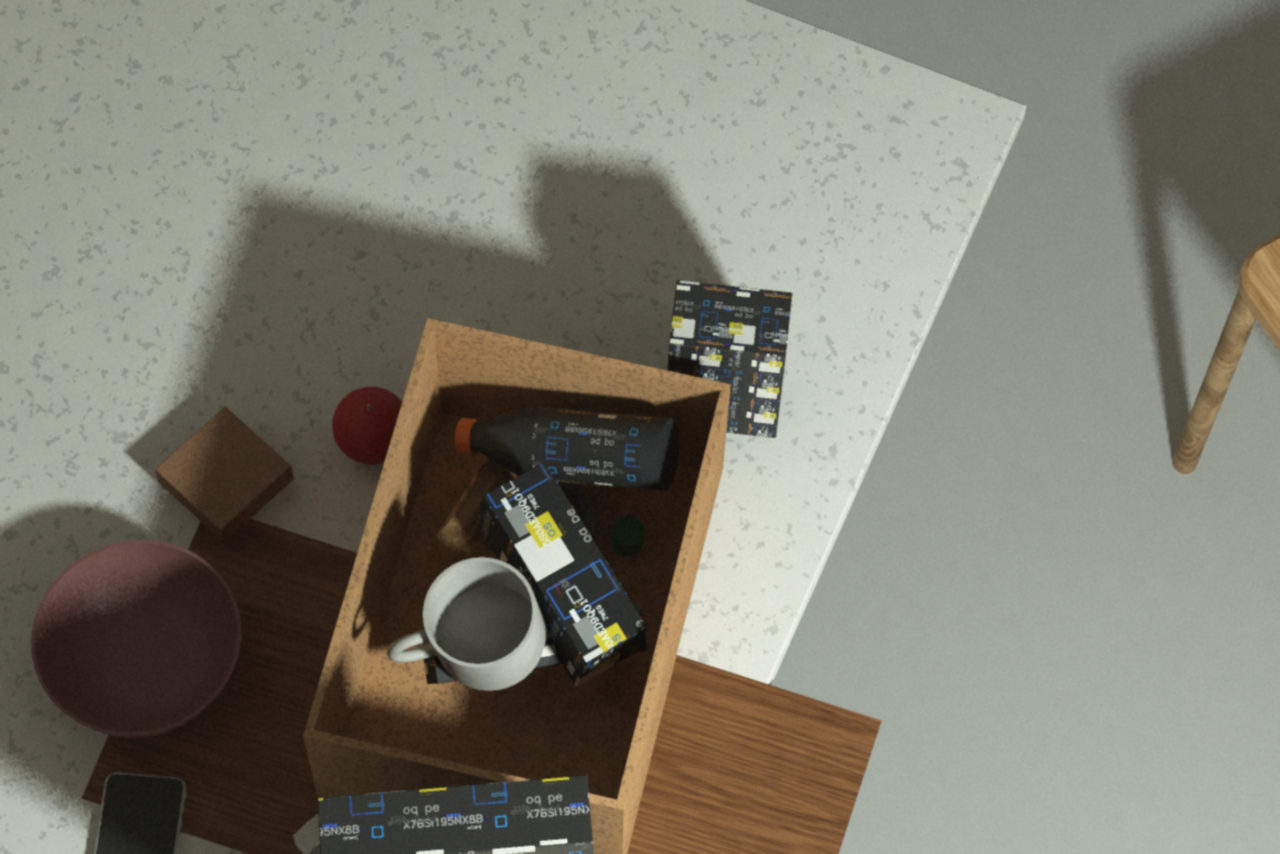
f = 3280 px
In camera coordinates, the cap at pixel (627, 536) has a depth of 2.82 metres.
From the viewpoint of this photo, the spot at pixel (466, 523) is 2.75 metres away.
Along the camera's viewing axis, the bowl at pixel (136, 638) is 2.80 metres out.
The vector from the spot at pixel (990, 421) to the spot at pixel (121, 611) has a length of 1.27 metres.
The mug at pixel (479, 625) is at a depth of 2.68 metres.
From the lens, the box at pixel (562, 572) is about 2.66 metres away.
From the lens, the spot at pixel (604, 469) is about 2.74 metres away.
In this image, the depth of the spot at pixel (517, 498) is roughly 2.68 metres.
